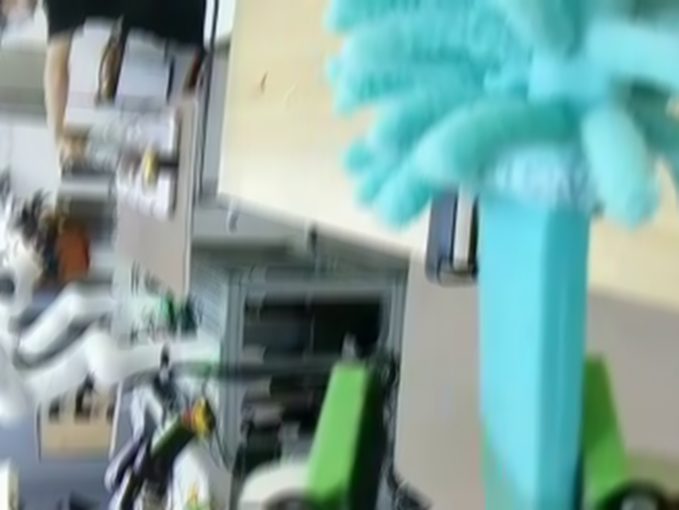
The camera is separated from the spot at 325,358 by 8.1 feet.
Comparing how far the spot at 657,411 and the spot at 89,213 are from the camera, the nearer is the spot at 657,411.
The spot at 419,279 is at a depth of 3.3 feet.
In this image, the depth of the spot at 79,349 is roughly 7.4 feet.
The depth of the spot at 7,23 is 7.4 feet.
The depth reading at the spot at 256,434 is 8.3 feet.
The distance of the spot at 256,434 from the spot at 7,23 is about 5.3 feet.
